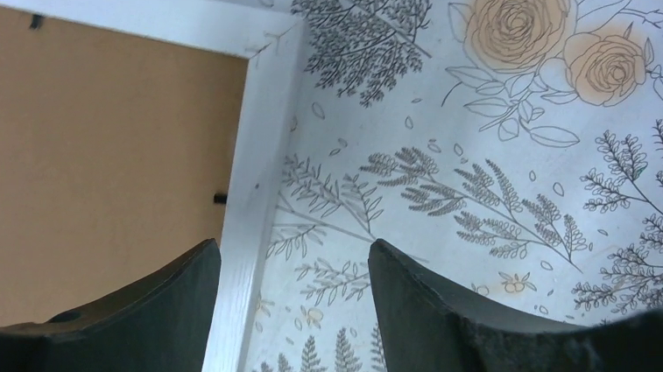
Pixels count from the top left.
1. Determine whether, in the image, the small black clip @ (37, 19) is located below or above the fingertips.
Above.
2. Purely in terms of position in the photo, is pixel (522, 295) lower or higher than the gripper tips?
Lower.
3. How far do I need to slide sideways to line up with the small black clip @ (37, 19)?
0.107 m to the left.
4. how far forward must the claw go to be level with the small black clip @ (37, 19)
0.077 m.
